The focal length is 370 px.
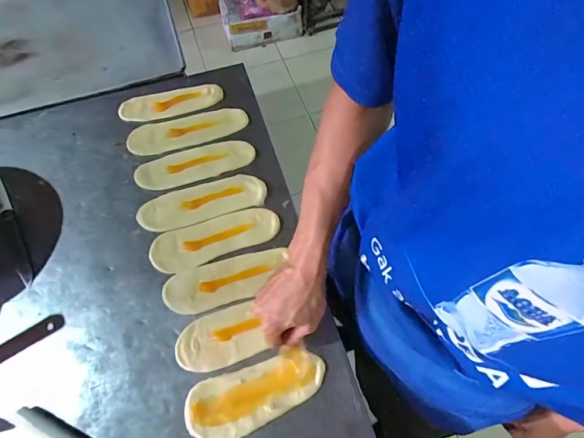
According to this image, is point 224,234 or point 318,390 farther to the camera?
point 224,234

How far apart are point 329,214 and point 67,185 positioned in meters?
0.48

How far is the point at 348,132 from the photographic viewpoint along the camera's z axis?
39.5 cm

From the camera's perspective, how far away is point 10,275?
558 millimetres

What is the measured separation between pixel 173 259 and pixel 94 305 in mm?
127

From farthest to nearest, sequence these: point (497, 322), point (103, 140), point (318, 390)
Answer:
point (103, 140) → point (318, 390) → point (497, 322)

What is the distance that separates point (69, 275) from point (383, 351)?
1.526ft

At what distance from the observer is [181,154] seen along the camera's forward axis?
0.63 metres

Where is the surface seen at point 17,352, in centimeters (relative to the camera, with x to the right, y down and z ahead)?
(-38.0, 18.4, 50.7)

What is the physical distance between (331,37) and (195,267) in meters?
1.91

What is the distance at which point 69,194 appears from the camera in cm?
61.3

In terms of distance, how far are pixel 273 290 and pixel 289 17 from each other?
1.80m

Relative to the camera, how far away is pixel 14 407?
0.48 meters

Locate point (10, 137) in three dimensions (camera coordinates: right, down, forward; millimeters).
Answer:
(-514, -148, 668)

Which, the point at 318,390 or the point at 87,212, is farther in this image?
the point at 87,212

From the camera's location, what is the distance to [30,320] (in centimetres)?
52.5

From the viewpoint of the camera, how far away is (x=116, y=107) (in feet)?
2.25

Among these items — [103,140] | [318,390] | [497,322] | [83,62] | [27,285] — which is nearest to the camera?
[497,322]

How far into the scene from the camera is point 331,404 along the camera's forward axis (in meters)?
0.47

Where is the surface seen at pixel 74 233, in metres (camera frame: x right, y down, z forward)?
(-0.343, 0.024, 0.577)

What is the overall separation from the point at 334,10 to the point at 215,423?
216.3cm

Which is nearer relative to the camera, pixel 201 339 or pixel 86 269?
pixel 201 339

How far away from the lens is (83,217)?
596 mm
